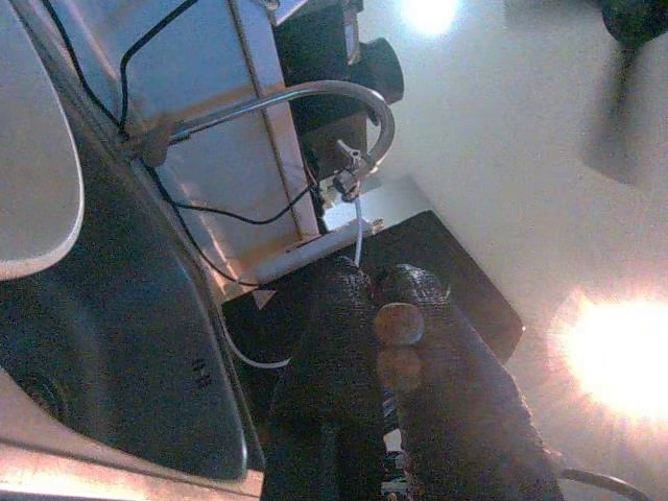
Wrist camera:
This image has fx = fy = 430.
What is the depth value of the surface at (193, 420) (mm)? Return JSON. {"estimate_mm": 549}
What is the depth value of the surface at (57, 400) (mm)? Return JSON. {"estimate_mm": 505}
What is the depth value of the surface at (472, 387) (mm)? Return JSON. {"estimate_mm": 63}
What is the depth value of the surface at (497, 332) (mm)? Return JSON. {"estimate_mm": 673}
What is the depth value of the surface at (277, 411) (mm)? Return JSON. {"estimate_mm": 63}
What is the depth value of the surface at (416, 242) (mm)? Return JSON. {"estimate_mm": 744}
